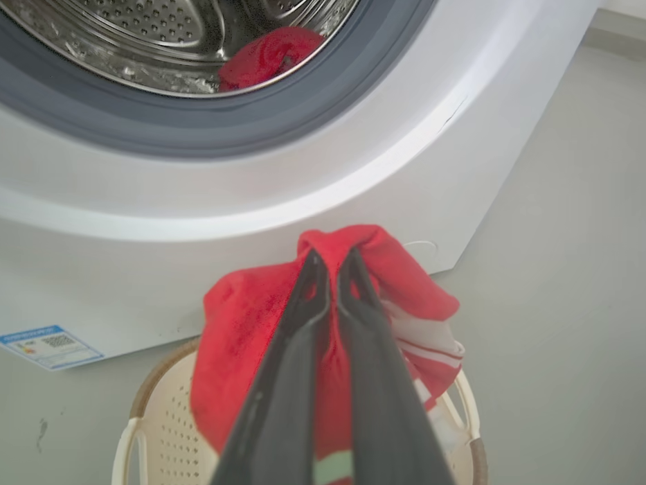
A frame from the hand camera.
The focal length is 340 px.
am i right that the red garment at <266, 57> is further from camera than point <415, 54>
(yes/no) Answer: yes
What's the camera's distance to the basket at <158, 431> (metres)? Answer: 0.34 metres
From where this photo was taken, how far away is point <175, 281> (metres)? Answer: 0.37 metres
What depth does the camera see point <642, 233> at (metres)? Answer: 0.64 metres
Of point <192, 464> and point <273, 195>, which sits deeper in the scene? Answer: point <192, 464>
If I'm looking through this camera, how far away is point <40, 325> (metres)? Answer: 0.37 metres
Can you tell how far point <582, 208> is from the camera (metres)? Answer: 0.68 metres
